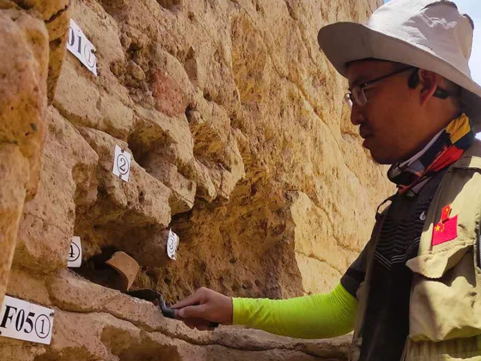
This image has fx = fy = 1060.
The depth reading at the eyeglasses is 1.90 m.
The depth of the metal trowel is 2.05 m.
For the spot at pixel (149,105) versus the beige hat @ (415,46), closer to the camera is the beige hat @ (415,46).
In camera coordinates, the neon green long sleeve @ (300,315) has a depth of 2.07 m.
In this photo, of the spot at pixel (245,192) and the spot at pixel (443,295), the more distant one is the spot at pixel (245,192).
